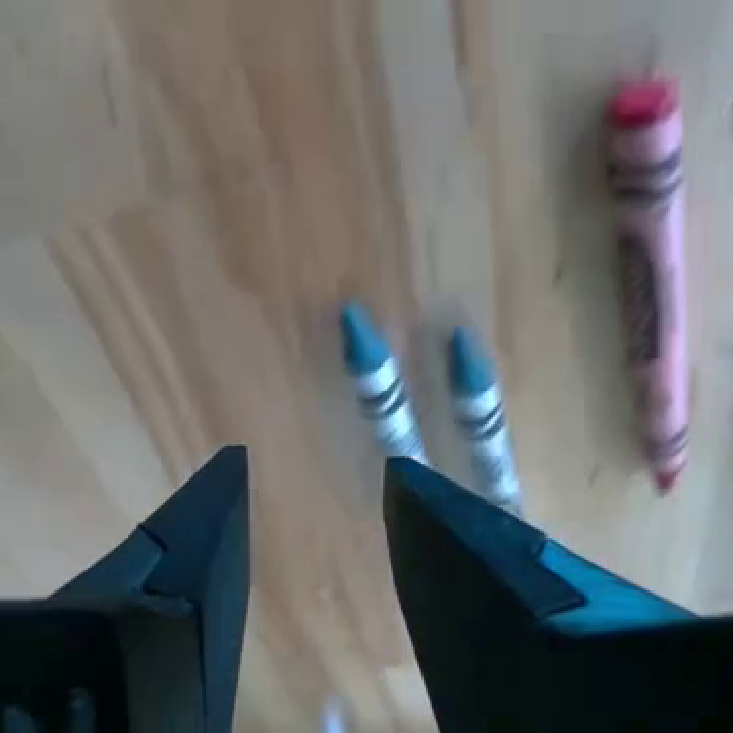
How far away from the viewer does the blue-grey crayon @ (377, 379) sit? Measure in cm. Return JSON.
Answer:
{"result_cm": 12.8}
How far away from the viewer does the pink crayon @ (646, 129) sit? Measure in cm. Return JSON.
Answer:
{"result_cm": 9.6}
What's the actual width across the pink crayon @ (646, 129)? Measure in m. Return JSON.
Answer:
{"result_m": 0.011}
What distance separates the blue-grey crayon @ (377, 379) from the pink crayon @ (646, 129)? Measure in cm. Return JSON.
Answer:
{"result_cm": 6.0}
